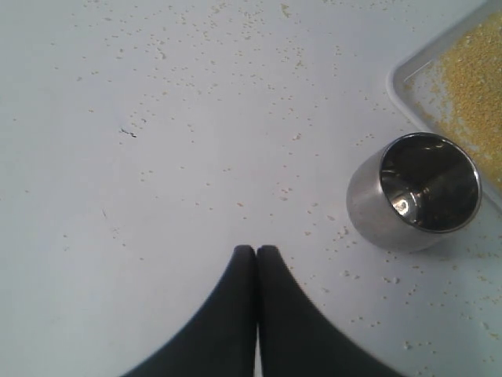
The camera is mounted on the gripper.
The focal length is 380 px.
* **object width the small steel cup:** 9.4 cm
